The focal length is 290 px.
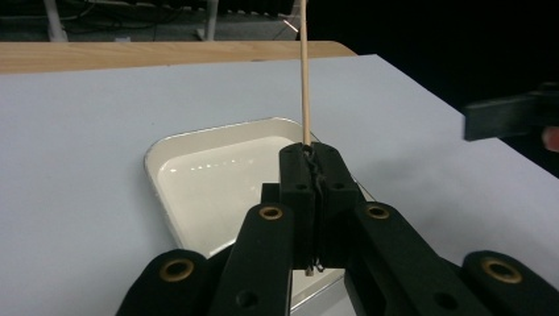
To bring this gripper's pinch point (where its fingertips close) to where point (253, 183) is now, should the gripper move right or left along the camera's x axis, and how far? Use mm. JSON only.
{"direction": "left", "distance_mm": 31}

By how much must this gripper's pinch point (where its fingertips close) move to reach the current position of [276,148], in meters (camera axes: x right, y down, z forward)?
(-0.013, -0.017, 0.159)

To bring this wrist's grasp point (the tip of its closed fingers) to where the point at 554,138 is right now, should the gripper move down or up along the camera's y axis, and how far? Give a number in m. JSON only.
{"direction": "up", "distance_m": 0.019}

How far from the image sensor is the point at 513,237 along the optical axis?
0.28 m

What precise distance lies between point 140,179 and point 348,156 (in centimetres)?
19.6

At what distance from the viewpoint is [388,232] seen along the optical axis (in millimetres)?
64

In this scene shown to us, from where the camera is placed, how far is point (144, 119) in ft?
0.83

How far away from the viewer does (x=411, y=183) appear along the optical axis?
0.29 meters

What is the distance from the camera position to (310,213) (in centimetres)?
7.8

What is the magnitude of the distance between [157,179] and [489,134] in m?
0.23

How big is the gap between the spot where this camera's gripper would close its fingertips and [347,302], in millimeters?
118

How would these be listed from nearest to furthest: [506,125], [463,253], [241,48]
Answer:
[506,125] → [463,253] → [241,48]

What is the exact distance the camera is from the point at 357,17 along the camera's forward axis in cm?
103.0

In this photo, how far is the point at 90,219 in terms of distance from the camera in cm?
17.8

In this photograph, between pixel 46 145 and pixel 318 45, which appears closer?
pixel 46 145

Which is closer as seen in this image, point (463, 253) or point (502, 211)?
point (463, 253)

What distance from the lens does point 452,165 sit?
343 mm

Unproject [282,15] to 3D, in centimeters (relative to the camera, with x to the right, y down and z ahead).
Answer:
(2.7, -119.9, 238.2)

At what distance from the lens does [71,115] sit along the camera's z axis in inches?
9.23

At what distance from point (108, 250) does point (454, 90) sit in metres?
0.88

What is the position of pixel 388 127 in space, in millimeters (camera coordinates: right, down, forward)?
(138, -40, 364)

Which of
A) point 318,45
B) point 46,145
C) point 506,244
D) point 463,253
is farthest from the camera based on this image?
point 318,45

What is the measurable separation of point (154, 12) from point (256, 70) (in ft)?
5.94

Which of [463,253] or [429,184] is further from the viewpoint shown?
[429,184]

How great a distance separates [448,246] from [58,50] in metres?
0.45

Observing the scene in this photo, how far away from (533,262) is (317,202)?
0.30 metres

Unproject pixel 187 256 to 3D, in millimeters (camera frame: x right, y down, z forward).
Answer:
(-20, 21, 61)
